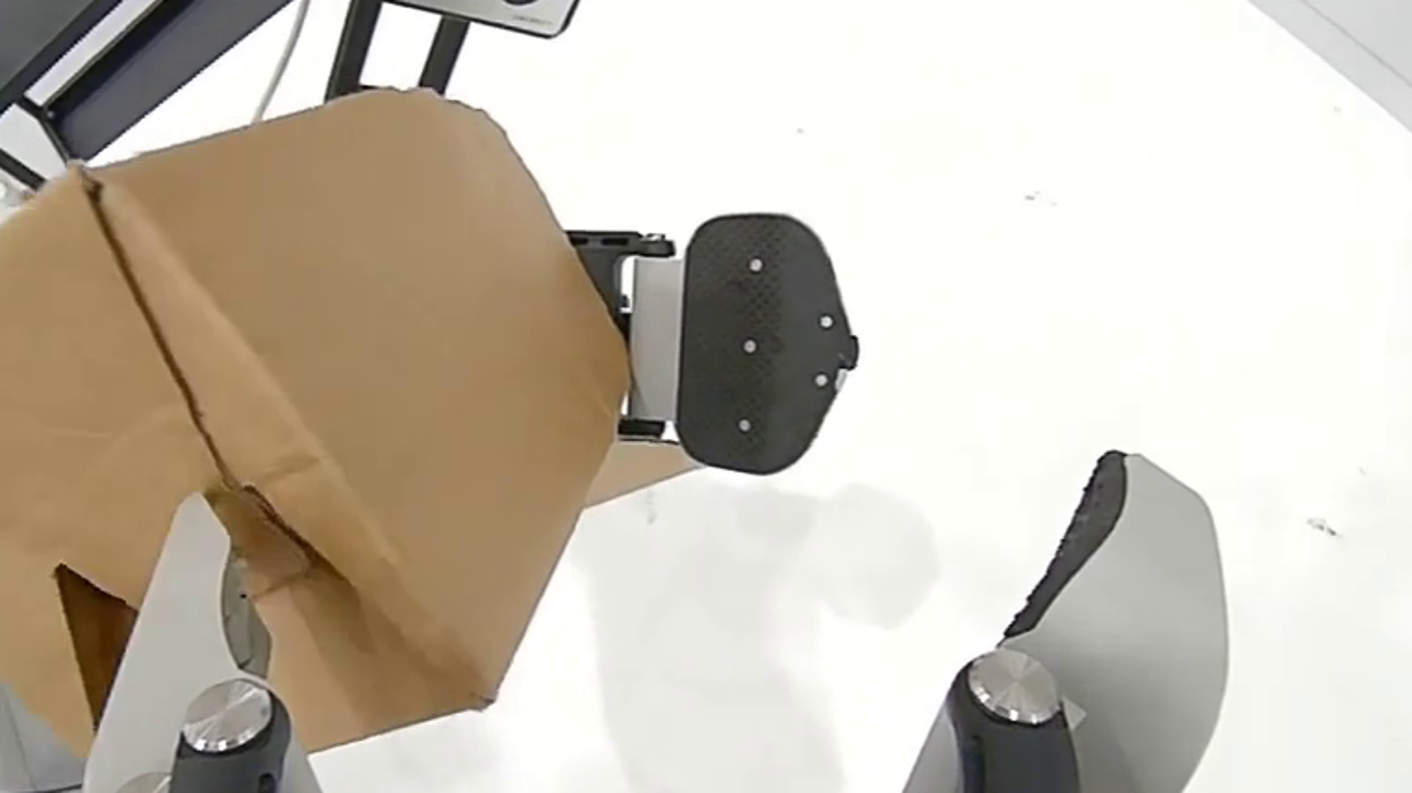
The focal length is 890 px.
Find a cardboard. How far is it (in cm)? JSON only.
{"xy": [180, 315], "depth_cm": 11.8}
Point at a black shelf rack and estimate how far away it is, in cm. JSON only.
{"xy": [0, 4], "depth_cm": 106.5}
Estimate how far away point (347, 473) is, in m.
0.130
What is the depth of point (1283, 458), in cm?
33.5
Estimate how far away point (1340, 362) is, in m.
0.339
